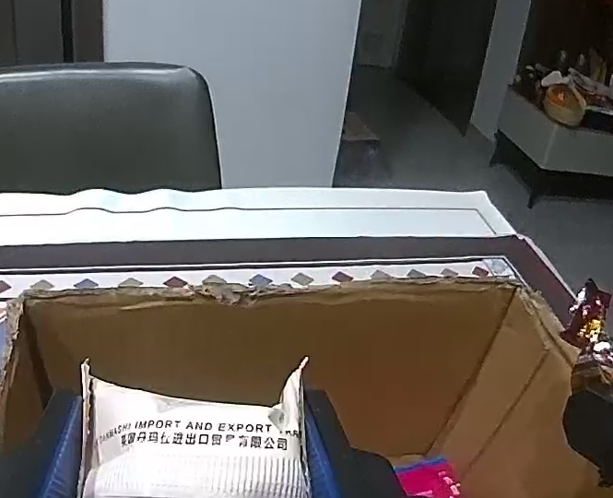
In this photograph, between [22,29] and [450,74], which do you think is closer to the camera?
[22,29]

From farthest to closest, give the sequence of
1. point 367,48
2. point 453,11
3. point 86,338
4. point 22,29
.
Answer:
1. point 367,48
2. point 453,11
3. point 22,29
4. point 86,338

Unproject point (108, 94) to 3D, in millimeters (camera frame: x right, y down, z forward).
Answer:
(-205, -166, 559)

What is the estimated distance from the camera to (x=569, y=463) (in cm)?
22.6

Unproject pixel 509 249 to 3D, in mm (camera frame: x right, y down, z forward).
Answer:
(221, 0, 587)

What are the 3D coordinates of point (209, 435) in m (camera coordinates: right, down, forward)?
(-0.017, 0.033, 0.097)

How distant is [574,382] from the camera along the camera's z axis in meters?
0.14

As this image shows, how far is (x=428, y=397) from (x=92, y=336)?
18.3cm

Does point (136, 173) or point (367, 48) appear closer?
point (136, 173)

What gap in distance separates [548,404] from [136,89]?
498 millimetres

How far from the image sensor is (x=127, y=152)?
0.57 metres

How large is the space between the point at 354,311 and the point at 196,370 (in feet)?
0.24

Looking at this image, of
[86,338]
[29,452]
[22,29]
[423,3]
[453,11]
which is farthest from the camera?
[423,3]

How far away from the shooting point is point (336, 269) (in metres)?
0.51

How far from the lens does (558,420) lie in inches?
9.31

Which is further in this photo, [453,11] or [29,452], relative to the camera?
[453,11]

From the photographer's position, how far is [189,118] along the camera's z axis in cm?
58.7

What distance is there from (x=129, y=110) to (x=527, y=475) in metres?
0.50

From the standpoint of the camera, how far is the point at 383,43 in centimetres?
344.8

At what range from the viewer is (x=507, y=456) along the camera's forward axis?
271 mm

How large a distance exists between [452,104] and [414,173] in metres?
0.84

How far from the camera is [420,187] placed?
228.0cm

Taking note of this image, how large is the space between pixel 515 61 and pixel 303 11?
149.4cm
